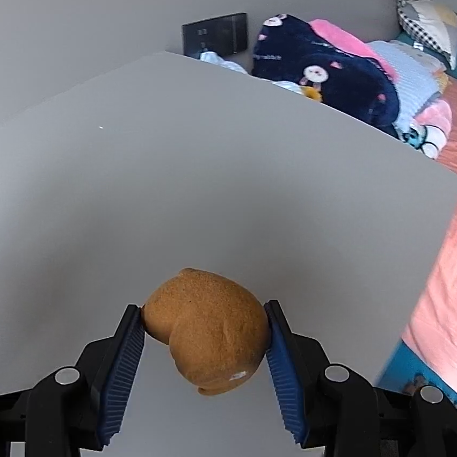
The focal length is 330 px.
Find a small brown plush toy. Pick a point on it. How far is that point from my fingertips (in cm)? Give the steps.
Where the fingertips would meet: pixel (205, 321), depth ~ 12.9 cm
Small brown plush toy: pixel (214, 327), depth ~ 9.7 cm
Ahead = object depth - fingertip depth = 9.7 - 12.9 = -3.2 cm
Right of the fingertips ~ 0.2 cm
Down from the fingertips ~ -0.7 cm
Distance = sqrt(ahead**2 + right**2 + down**2) = sqrt((-3.2)**2 + 0.2**2 + (-0.7)**2) = 3.3 cm
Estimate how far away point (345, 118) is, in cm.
34.0
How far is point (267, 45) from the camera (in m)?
0.561
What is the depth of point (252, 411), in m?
0.155
